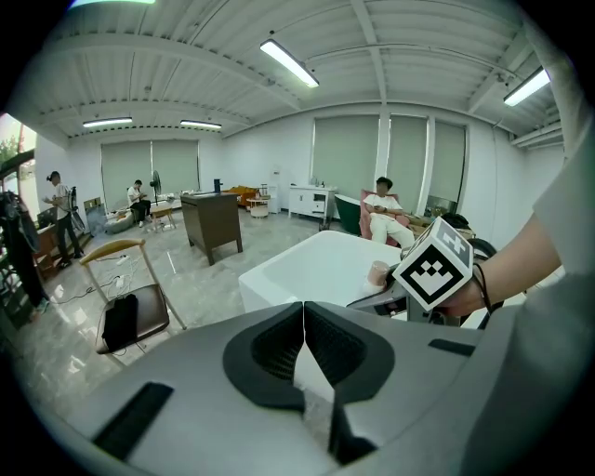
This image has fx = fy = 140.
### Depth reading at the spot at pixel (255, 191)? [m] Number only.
3.95

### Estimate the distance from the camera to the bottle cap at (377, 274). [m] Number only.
0.21

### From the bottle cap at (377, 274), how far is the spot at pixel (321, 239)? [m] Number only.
0.67

